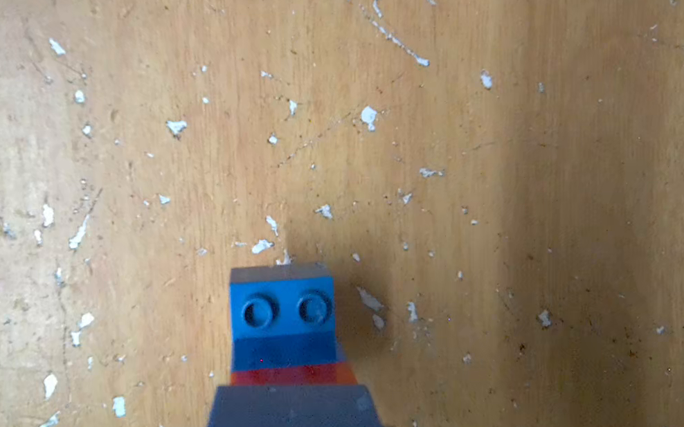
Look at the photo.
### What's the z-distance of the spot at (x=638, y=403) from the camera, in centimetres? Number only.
24

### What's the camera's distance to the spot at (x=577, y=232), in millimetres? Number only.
222

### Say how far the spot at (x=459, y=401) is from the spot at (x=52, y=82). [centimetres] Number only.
21

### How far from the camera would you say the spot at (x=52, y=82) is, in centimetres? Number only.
16

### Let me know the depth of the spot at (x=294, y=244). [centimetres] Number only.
19

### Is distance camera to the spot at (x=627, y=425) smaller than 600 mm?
yes

